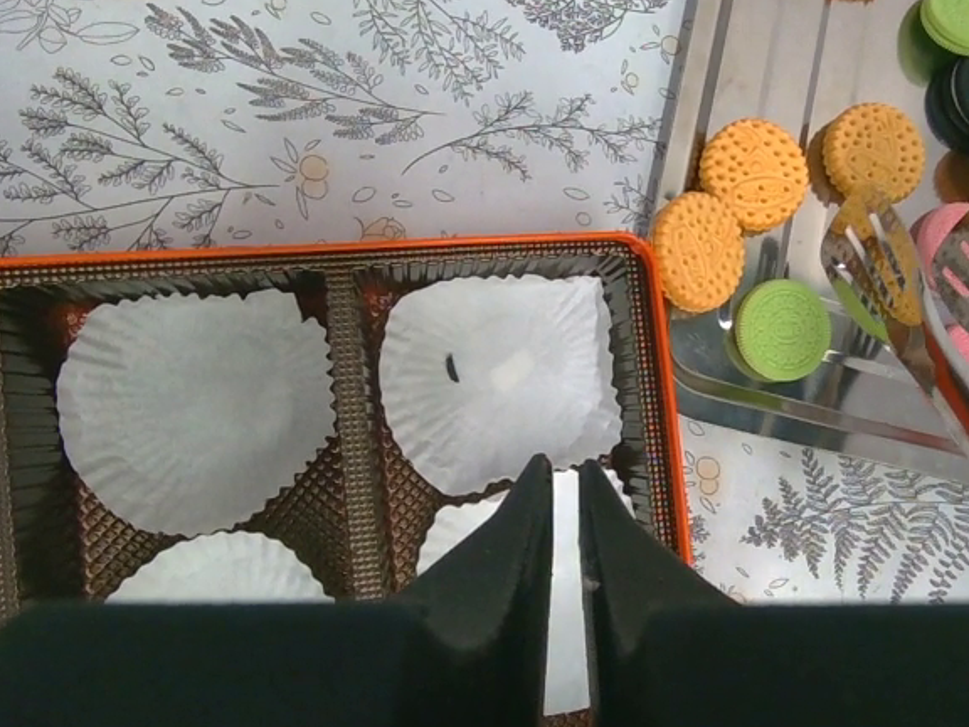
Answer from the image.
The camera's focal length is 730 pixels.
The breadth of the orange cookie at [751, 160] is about 4.8 centimeters.
